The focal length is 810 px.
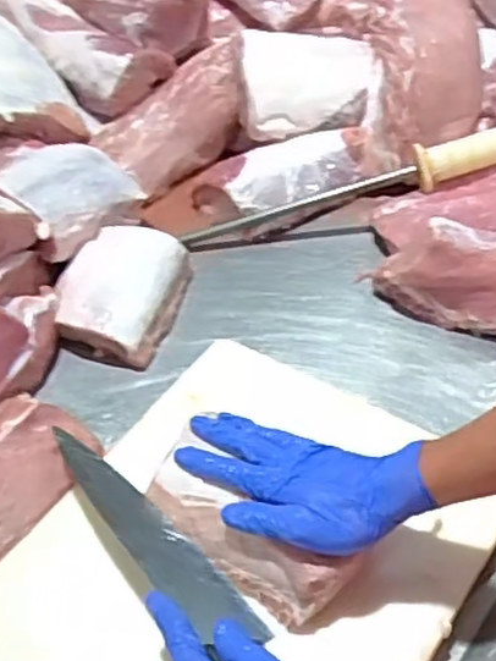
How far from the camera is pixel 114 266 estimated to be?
805mm

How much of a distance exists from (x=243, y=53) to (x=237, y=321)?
331 millimetres

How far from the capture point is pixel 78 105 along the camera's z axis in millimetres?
991

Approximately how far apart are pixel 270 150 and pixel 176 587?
1.787 ft

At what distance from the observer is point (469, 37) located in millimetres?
927

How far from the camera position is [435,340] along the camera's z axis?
77.8 cm

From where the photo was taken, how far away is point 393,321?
2.618 ft

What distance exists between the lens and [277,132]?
92.6cm

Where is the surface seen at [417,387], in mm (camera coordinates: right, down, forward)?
(156, 53, 734)

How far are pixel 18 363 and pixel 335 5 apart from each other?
0.61 meters

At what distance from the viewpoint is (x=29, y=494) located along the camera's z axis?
0.63m

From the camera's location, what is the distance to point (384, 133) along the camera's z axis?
91.2 centimetres

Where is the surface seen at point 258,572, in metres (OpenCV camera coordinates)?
(0.007, 0.170, 0.558)

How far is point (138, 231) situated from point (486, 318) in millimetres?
355

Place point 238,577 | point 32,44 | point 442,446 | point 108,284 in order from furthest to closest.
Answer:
point 32,44, point 108,284, point 238,577, point 442,446

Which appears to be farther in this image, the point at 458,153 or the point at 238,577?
the point at 458,153

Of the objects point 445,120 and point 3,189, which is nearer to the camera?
point 3,189

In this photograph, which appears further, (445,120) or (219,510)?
(445,120)

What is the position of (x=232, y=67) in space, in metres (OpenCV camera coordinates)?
(-0.016, -0.298, 0.957)

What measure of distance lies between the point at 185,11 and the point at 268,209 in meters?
0.27

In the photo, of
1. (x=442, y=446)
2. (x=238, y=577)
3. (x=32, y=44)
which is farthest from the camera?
(x=32, y=44)

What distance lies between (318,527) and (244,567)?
0.244 ft

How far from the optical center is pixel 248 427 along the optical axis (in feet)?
2.02
